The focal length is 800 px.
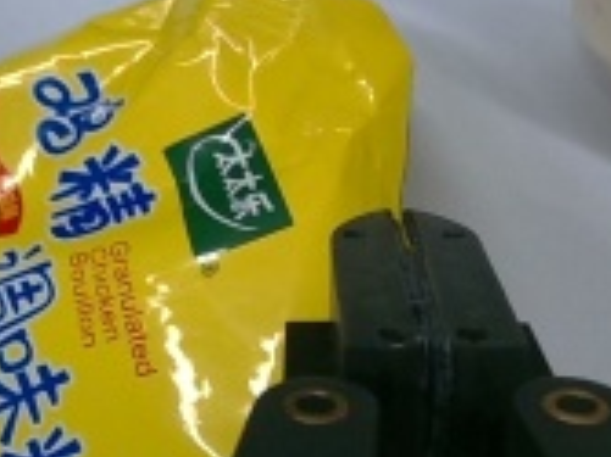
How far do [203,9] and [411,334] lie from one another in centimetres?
11.4

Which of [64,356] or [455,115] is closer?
[64,356]

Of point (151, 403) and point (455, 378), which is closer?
point (455, 378)

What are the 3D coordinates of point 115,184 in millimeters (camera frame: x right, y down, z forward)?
(-38, -9, 161)

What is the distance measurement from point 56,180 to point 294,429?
4.46 inches

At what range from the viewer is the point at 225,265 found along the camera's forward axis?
14.1 centimetres

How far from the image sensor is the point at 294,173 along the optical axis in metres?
0.14

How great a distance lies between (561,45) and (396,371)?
120 millimetres

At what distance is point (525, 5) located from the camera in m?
0.18

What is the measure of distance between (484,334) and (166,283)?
0.08 metres

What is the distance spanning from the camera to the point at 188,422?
5.04 inches

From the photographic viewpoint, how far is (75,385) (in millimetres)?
140

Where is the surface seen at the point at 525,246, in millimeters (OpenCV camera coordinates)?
(43, 4, 153)

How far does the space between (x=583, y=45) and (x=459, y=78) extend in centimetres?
2.8

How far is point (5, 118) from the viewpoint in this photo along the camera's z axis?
0.579 ft

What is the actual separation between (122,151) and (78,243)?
2.1cm

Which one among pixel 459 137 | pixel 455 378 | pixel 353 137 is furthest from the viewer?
pixel 459 137

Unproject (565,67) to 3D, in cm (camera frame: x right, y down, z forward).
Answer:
(5.7, -3.5, 17.3)

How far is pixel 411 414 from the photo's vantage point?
3.20 inches

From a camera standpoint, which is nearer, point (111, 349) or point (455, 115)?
point (111, 349)

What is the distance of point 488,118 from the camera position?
0.561 ft

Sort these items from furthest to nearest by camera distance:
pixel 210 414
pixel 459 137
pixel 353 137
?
1. pixel 459 137
2. pixel 353 137
3. pixel 210 414

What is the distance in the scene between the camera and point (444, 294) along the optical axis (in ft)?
0.30
